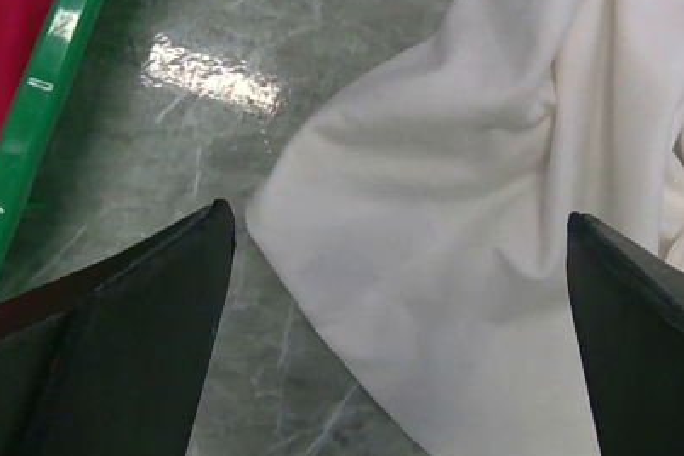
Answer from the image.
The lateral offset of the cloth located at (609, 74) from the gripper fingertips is 85mm right.
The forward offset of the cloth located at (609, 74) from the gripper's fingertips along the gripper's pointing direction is 128mm.
